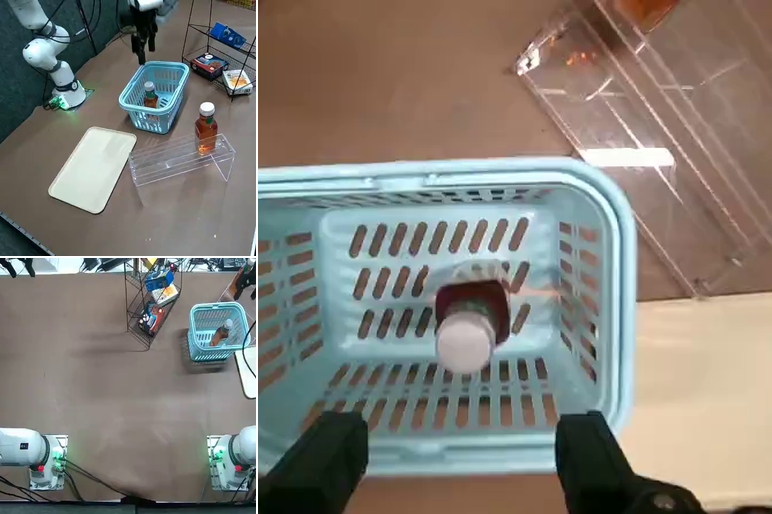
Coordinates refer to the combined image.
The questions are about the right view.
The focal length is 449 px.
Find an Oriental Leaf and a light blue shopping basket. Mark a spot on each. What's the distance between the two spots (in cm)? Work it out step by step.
Oriental Leaf: pixel (467, 328), depth ~ 29.7 cm
Light blue shopping basket: pixel (615, 265), depth ~ 31.4 cm
Gap in the image plane ~ 11.1 cm
Depth gap = 31.4 - 29.7 = 1.7 cm
Total distance = sqrt(gap in the image plane**2 + depth gap**2) = sqrt(11.1**2 + 1.7**2) = 11.2 cm
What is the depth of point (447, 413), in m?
0.392
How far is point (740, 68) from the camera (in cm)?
45.2
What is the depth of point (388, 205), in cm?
47.5
